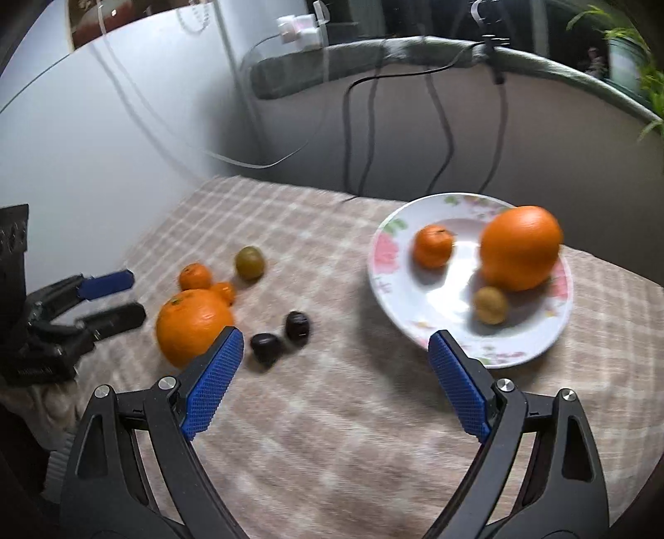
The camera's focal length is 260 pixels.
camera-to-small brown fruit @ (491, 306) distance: 154mm
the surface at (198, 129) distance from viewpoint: 401mm
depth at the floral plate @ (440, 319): 175mm
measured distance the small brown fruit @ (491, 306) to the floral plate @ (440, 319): 40mm
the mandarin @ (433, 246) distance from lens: 195mm
